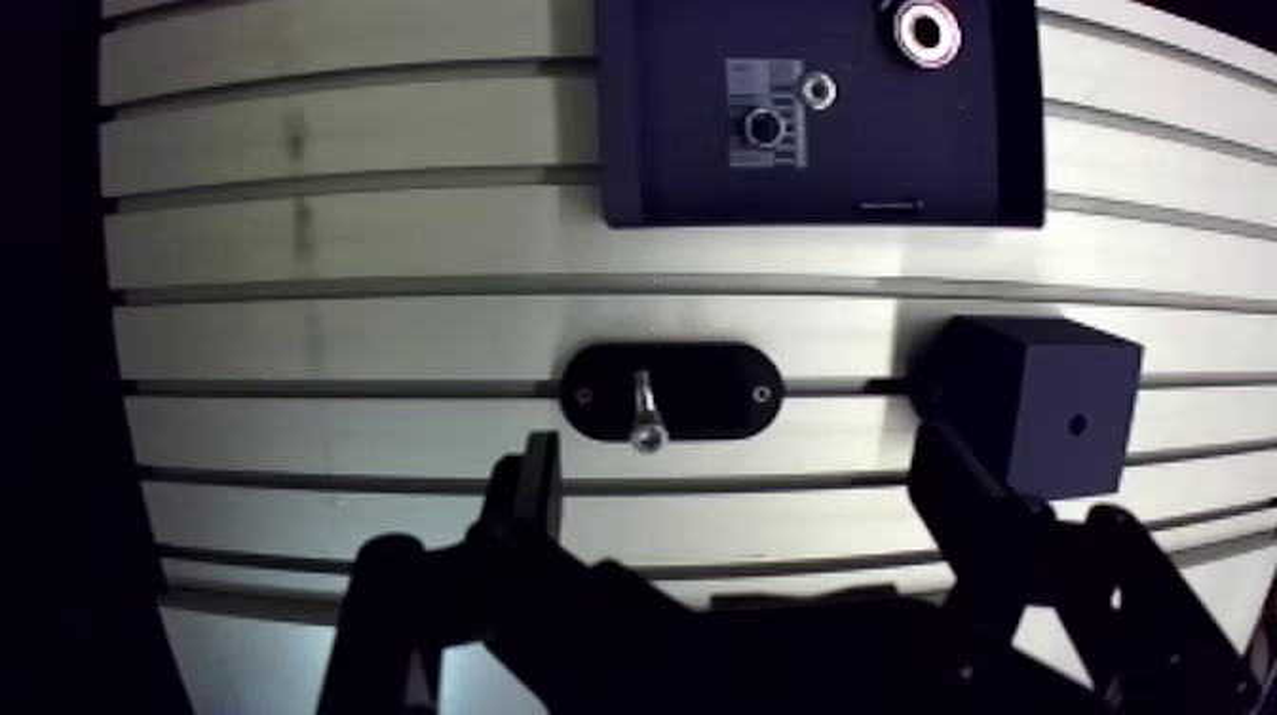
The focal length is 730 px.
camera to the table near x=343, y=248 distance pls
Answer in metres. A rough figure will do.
The depth of the table near x=343, y=248 is 0.32 m.
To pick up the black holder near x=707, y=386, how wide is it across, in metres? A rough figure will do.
To fit around the black holder near x=707, y=386, the fingers should spread 0.05 m.
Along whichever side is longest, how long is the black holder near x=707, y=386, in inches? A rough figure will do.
Tip to tip, the black holder near x=707, y=386 measures about 4 in.
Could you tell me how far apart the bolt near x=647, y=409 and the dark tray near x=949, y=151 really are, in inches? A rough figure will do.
The bolt near x=647, y=409 and the dark tray near x=949, y=151 are 8 in apart.
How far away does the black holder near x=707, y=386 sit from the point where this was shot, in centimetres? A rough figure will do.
The distance from the camera to the black holder near x=707, y=386 is 33 cm.
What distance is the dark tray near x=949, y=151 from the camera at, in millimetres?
The dark tray near x=949, y=151 sits 314 mm from the camera.
